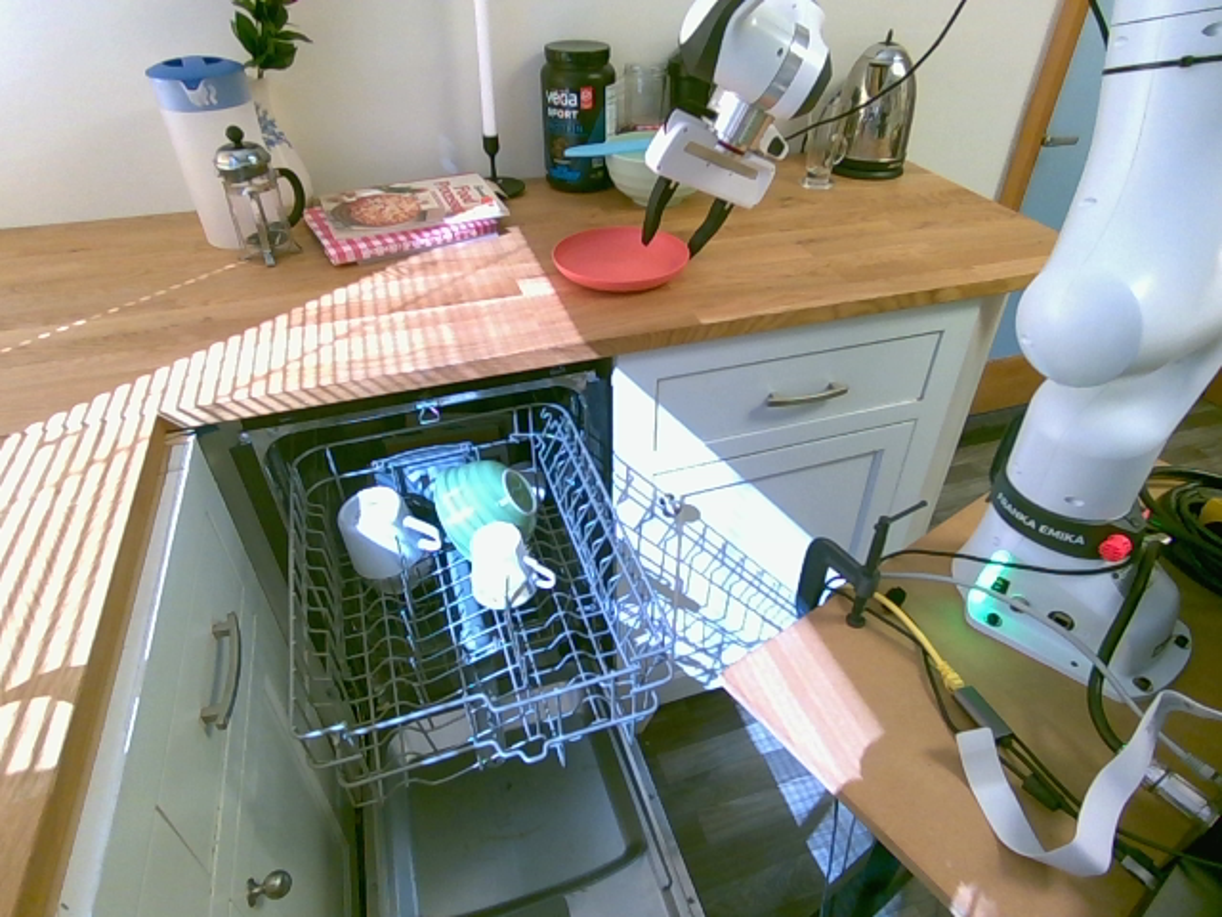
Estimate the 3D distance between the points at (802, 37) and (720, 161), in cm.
19.6
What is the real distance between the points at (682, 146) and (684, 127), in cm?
2.4
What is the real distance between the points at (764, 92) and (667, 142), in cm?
13.9
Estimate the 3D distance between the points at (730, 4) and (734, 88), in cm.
9.8
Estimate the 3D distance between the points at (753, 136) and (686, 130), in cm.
9.1
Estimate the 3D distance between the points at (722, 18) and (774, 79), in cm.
9.1
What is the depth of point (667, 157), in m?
0.954
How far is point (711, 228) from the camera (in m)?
1.073
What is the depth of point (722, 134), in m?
0.968
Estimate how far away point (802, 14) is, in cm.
85.9
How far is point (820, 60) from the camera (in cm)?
83.2
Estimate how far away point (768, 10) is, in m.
0.821
